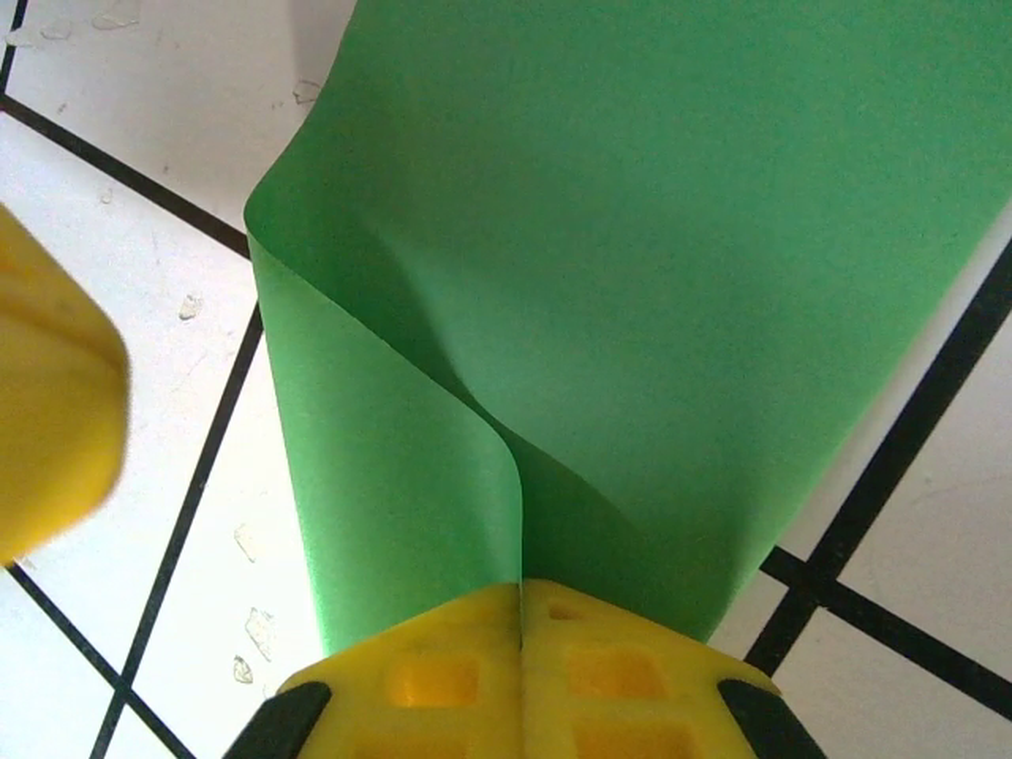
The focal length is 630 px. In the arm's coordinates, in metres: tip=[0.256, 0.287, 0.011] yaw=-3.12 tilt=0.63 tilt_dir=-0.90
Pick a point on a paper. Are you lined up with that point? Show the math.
Paper: pixel (633, 237)
Where the gripper would land if it went straight down: (526, 611)
Gap right in the picture: about 0.019 m
Gap up in the picture: about 0.055 m
Picture right, in the arm's axes = (cos(yaw), sin(yaw)) = (cos(-3.12), sin(-3.12)) = (-1.000, -0.022)
Picture up, in the arm's axes = (-sin(yaw), cos(yaw)) = (0.022, -1.000)
Move = gap right * picture right + gap up * picture up = 0.019 * (-1.000, -0.022) + 0.055 * (0.022, -1.000) = (-0.018, -0.055) m
Target = tip + move = (0.256, 0.287) + (-0.018, -0.055) = (0.238, 0.232) m
Length of the move = sqrt((-0.018)^2 + (-0.055)^2) = 0.058 m
Lined up (within 0.02 m)? 0.058 >= 0.02, so no
